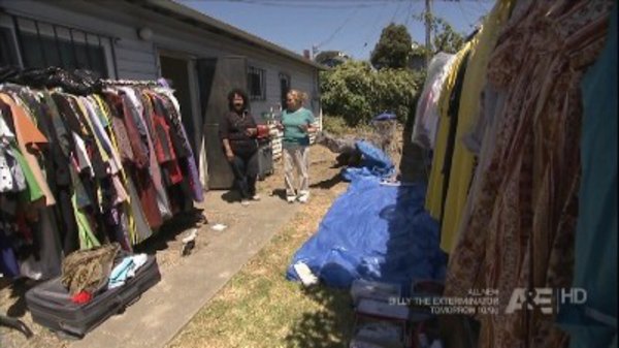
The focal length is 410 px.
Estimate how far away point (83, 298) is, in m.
3.244
